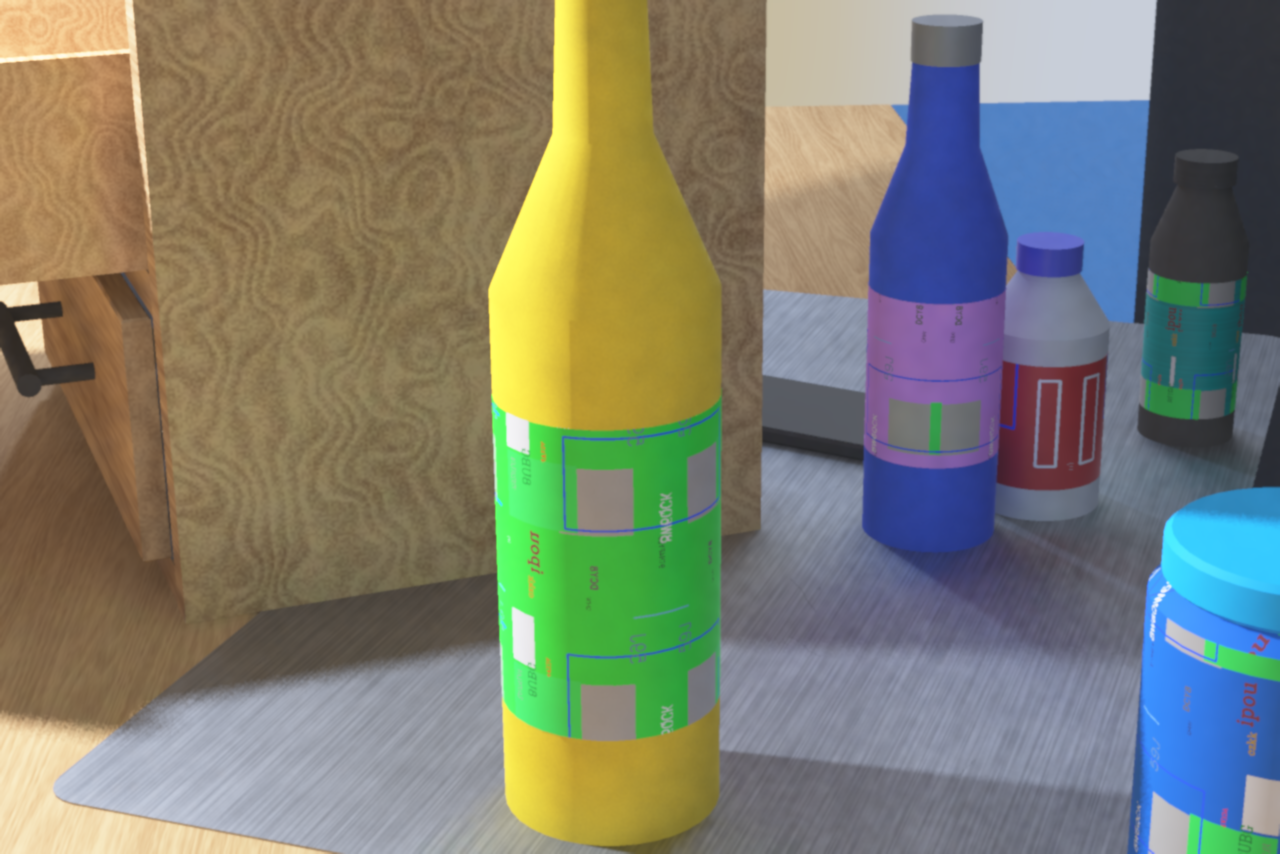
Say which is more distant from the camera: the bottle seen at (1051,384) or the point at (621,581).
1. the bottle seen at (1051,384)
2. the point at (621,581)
1
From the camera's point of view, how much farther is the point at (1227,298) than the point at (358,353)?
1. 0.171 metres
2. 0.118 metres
1
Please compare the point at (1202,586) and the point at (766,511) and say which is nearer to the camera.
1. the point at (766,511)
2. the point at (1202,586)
2
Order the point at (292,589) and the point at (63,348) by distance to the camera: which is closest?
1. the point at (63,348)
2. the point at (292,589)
2
